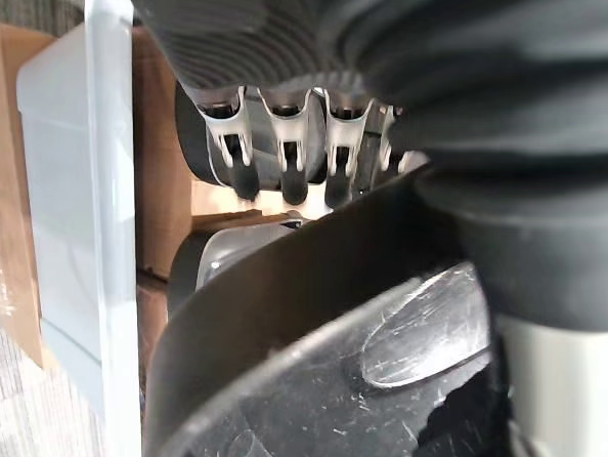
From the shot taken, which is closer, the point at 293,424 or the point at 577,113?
the point at 577,113

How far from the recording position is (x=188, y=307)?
82 millimetres

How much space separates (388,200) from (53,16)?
82.9 cm

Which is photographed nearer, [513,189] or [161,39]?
[513,189]

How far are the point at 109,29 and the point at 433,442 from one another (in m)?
0.327

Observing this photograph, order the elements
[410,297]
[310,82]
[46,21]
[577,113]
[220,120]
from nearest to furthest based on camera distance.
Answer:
1. [577,113]
2. [410,297]
3. [310,82]
4. [220,120]
5. [46,21]

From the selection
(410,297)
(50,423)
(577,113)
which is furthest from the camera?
(50,423)

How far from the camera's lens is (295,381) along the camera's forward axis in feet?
0.218

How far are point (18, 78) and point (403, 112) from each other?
0.439m

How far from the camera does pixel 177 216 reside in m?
0.298

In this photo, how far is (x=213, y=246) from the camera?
29.2 cm

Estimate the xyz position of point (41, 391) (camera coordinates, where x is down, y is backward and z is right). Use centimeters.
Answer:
(38.3, -72.5, -61.5)

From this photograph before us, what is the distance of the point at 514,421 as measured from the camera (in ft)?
0.194

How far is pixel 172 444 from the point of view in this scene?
0.194 ft

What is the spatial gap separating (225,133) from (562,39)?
116 millimetres

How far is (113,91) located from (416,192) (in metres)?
0.270

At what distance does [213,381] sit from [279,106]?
0.107 metres

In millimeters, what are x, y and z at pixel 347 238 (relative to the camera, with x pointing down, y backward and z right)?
(2, -74, 11)

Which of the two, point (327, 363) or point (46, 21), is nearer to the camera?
point (327, 363)

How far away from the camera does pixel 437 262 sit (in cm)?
6.2

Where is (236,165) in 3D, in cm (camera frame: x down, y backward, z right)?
(-3.0, -15.2, -3.2)

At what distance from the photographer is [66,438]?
0.794m

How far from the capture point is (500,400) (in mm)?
69
